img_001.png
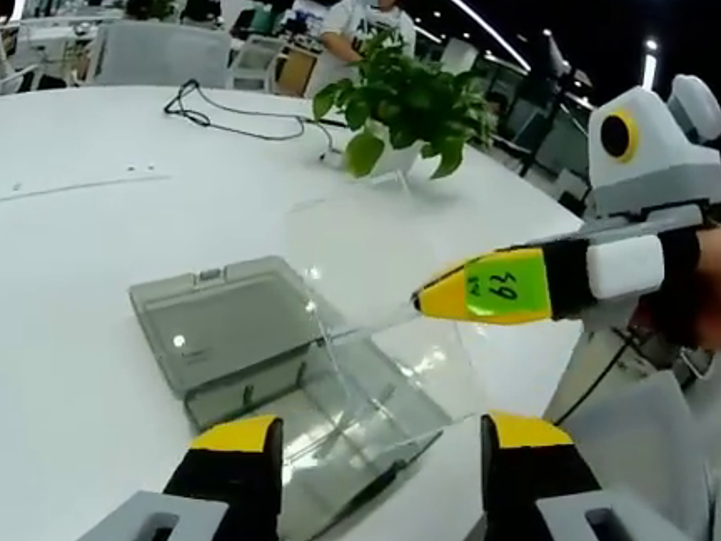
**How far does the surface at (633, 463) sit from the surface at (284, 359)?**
~29.8 centimeters

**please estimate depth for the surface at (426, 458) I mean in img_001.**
~26.1 centimeters

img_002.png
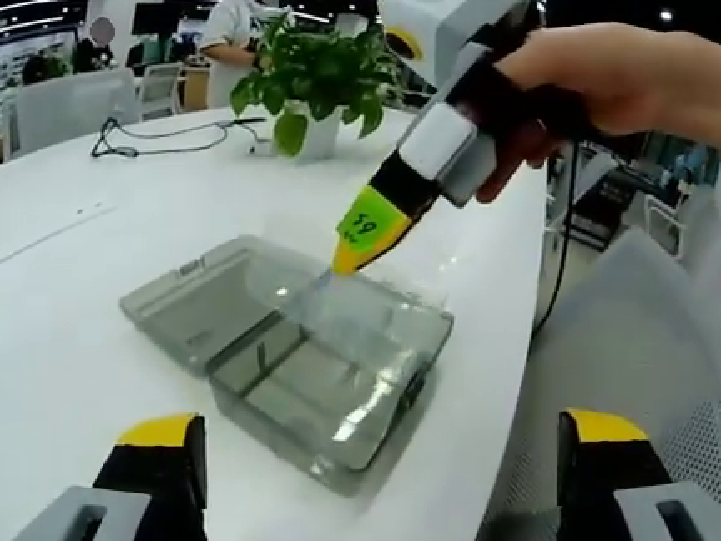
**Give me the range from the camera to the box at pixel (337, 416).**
~23.5 centimeters

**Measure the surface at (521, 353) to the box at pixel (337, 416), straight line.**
~19.6 centimeters

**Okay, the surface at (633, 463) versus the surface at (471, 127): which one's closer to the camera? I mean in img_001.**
The surface at (633, 463)

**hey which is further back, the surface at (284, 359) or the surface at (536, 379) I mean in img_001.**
The surface at (536, 379)

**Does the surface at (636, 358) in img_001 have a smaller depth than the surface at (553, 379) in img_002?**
Nope

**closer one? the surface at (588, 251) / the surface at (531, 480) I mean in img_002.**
The surface at (531, 480)

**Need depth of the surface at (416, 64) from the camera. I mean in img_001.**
~58.9 centimeters

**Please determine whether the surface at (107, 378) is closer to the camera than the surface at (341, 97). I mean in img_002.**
Yep

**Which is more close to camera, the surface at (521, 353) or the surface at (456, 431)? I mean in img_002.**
The surface at (456, 431)

